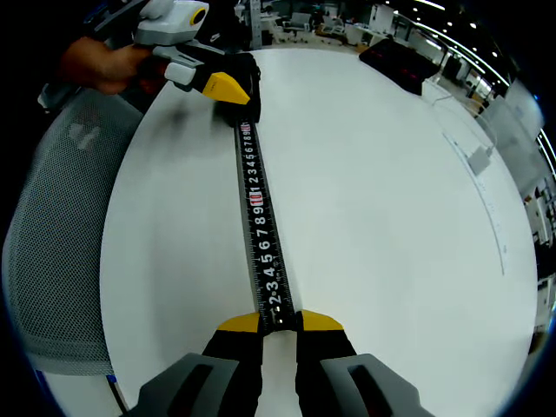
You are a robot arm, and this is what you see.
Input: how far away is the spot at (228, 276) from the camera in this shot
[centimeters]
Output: ~13.4 centimeters
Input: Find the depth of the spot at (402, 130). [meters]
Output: ~0.202 meters
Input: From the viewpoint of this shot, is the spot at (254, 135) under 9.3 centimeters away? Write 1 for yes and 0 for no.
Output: 0
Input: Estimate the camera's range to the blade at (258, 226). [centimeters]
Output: ~12.9 centimeters
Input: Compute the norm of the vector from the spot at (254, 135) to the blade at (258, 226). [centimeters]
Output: ~10.8 centimeters
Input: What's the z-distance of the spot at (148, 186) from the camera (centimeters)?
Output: ~16.8 centimeters
